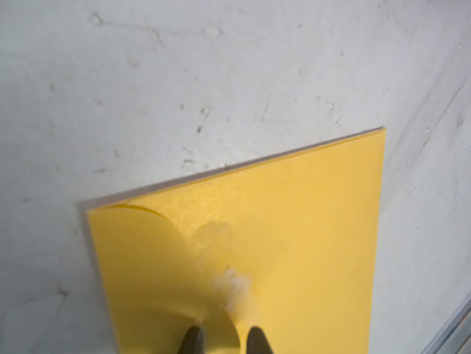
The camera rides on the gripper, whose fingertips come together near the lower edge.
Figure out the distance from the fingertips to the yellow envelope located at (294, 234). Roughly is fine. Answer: ~4 centimeters
